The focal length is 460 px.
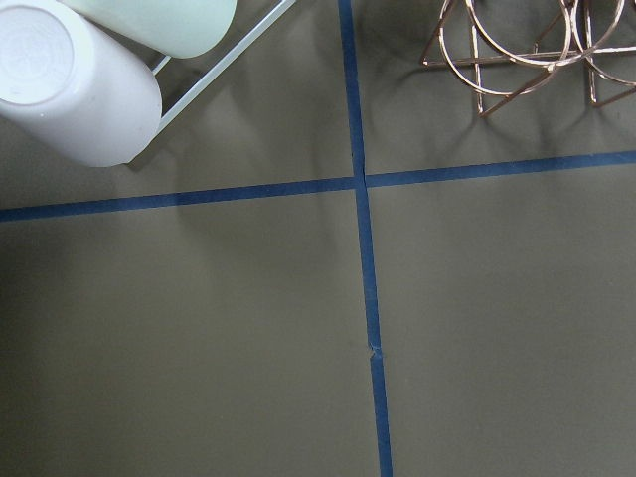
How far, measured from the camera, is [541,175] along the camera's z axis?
0.364 metres

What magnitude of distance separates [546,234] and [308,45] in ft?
0.785

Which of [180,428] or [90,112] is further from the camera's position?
[180,428]

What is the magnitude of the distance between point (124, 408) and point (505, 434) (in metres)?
0.309

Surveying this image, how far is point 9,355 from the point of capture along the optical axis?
0.376 meters

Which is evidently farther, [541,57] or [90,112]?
[541,57]

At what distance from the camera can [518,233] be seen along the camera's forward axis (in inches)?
14.39

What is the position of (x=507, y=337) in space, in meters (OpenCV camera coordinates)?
(0.150, 0.077, 0.368)

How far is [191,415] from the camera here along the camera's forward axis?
37.5 centimetres

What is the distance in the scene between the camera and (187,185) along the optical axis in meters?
0.369

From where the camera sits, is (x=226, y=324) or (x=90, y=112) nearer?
(x=90, y=112)

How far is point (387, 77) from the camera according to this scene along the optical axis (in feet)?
1.191

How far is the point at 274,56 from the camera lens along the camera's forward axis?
14.34 inches

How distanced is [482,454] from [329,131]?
28.7 cm

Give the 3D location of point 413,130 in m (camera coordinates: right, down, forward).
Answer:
(0.075, -0.087, 0.364)

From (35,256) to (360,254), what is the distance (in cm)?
26.2

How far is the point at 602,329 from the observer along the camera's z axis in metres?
0.367

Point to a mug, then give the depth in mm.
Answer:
(79, 85), 210 mm
